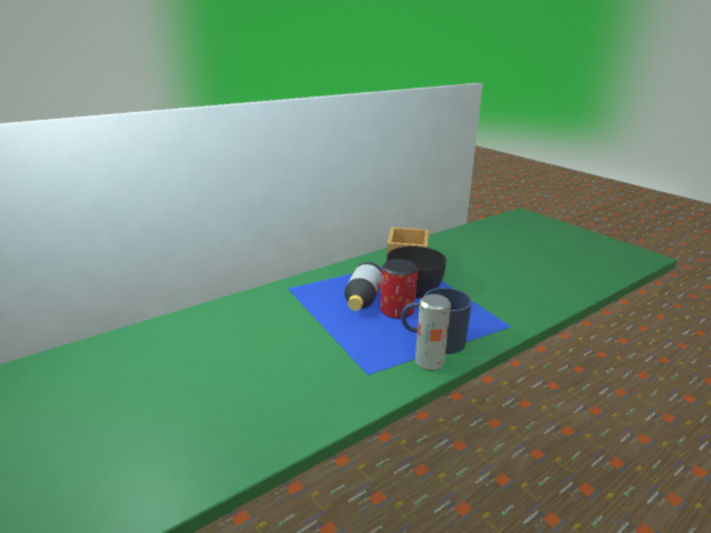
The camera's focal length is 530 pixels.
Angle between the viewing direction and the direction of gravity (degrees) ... 64
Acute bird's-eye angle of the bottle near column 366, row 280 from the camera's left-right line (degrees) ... 76
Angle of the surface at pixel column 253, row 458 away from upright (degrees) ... 90
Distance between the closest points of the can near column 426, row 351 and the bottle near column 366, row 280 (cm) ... 17
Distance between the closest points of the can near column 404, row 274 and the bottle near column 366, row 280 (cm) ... 1
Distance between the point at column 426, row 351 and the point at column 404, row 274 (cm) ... 19
